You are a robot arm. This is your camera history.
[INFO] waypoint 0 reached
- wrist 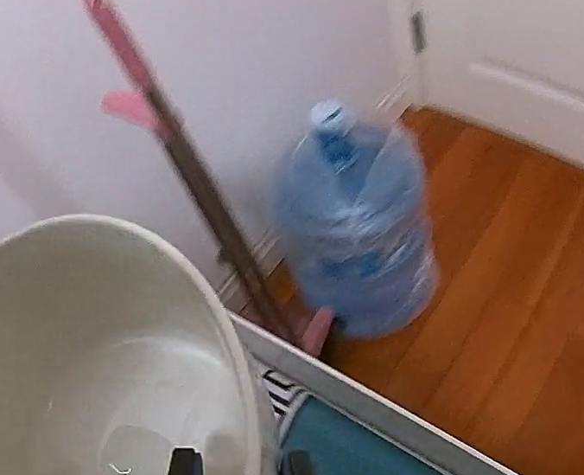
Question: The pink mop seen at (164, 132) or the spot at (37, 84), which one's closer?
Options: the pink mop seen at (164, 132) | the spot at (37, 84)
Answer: the pink mop seen at (164, 132)

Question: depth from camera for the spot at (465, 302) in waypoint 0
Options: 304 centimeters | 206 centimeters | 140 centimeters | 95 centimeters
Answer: 95 centimeters

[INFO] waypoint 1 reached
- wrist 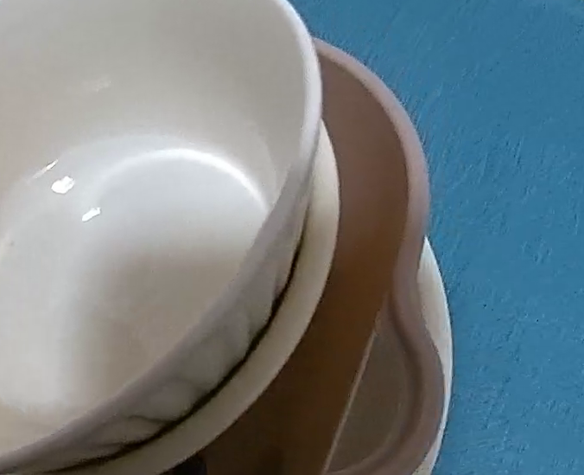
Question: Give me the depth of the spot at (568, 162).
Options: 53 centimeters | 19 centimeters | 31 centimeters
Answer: 19 centimeters

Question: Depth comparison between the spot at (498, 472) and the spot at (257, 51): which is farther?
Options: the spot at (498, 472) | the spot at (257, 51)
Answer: the spot at (498, 472)

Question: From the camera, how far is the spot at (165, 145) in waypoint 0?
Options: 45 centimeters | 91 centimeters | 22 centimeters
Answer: 45 centimeters

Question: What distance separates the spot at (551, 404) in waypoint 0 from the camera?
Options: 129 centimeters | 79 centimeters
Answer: 79 centimeters

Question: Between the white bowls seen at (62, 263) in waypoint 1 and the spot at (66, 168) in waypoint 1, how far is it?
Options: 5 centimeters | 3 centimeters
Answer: 3 centimeters

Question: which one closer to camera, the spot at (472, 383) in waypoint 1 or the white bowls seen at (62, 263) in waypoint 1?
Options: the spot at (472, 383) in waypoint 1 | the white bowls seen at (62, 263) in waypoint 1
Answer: the white bowls seen at (62, 263) in waypoint 1

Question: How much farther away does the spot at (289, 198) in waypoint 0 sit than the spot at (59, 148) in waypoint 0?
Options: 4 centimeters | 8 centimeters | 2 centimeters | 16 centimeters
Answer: 16 centimeters

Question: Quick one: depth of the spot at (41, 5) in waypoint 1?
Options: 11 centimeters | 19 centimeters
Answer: 11 centimeters

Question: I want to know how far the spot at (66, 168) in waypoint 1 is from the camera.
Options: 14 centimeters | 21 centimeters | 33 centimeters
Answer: 14 centimeters

